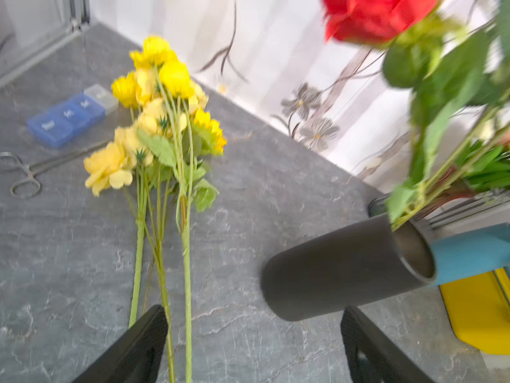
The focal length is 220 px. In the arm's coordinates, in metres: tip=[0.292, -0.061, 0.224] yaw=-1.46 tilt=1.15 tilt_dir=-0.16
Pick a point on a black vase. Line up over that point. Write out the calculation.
Black vase: at (364, 263)
Where the gripper would land: (156, 340)
Offset right in the picture: about 0.147 m
Offset up in the picture: about 0.054 m
Picture right, in the arm's axes = (cos(yaw), sin(yaw)) = (cos(-1.46), sin(-1.46)) = (0.111, -0.994)
Picture up, in the arm's axes = (-sin(yaw), cos(yaw)) = (0.994, 0.111)
Move = offset right * picture right + offset up * picture up = 0.147 * (0.111, -0.994) + 0.054 * (0.994, 0.111) = (0.070, -0.140) m
New position = tip + move = (0.292, -0.061) + (0.070, -0.140) = (0.362, -0.201) m
Distance to move = sqrt(0.070^2 + (-0.140)^2) = 0.157 m
Lined up before moving (within 0.02 m)? 0.157 >= 0.02, so no
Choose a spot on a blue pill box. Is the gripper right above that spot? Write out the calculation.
Blue pill box: at (67, 119)
Where the gripper would land: (156, 340)
Offset right in the picture: about -0.171 m
Offset up in the picture: about 0.228 m
Picture right, in the arm's axes = (cos(yaw), sin(yaw)) = (cos(-1.46), sin(-1.46)) = (0.111, -0.994)
Picture up, in the arm's axes = (-sin(yaw), cos(yaw)) = (0.994, 0.111)
Move = offset right * picture right + offset up * picture up = -0.171 * (0.111, -0.994) + 0.228 * (0.994, 0.111) = (0.208, 0.195) m
New position = tip + move = (0.292, -0.061) + (0.208, 0.195) = (0.500, 0.134) m
Distance to move = sqrt(0.208^2 + 0.195^2) = 0.285 m
Lined up (within 0.02 m)? 0.285 >= 0.02, so no
